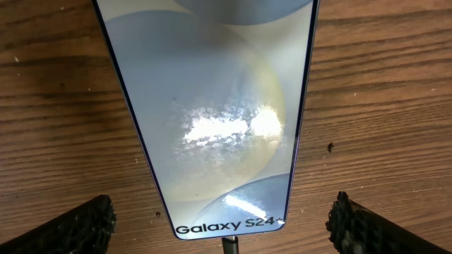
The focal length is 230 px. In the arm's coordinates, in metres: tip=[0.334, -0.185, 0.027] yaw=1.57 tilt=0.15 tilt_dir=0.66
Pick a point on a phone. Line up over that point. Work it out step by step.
Phone: pixel (210, 56)
Spot straight below the gripper: (219, 165)
Error right in the picture ~ -0.003 m
Error up in the picture ~ 0.056 m
Picture right, in the arm's axes = (cos(yaw), sin(yaw)) = (cos(1.57), sin(1.57)) = (0.001, 1.000)
Picture up, in the arm's axes = (-sin(yaw), cos(yaw)) = (-1.000, 0.001)
Move = error right * picture right + error up * picture up = -0.003 * (0.001, 1.000) + 0.056 * (-1.000, 0.001) = (-0.056, -0.003) m
Target = tip + move = (0.334, -0.185) + (-0.056, -0.003) = (0.278, -0.188) m
Length of the move = sqrt((-0.056)**2 + (-0.003)**2) = 0.056 m
Lined up before the move (within 0.02 m)? 0.056 >= 0.02, so no
